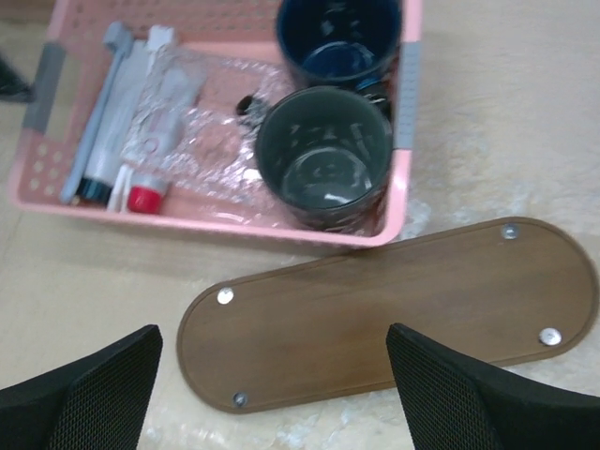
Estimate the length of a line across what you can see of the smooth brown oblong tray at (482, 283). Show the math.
Actual size ≈ 31.0 cm
Edges: (177, 353), (595, 275)
Size in the image = √((595 − 177)² + (353 − 275)²) = 425 px
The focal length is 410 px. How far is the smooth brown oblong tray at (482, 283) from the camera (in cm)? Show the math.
Distance from the camera = focal length × actual size / size in the image = 410 × 31.0 / 425 = 29.9 cm
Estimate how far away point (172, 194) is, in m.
0.378
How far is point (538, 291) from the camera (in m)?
0.282
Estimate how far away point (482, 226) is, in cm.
29.8
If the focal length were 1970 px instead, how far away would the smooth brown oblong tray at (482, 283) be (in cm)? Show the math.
Distance from the camera = focal length × actual size / size in the image = 1970 × 31.0 / 425 = 143.7 cm
